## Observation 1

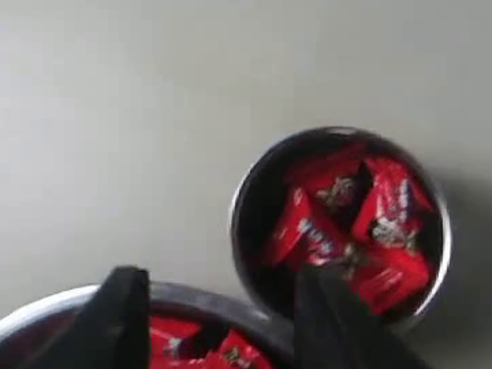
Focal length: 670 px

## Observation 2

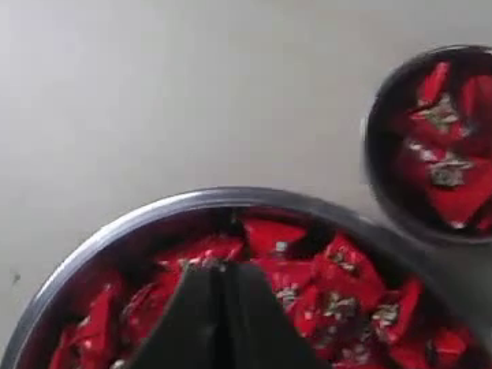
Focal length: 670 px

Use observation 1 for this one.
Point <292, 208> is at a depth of 22.0 cm.
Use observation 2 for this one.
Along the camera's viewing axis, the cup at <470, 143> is 22.7 cm out.
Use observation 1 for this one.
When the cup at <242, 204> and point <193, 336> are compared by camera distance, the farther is point <193, 336>.
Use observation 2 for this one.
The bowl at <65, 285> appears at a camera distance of 30.5 cm.
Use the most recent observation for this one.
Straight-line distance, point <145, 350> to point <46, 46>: 29.7 cm.
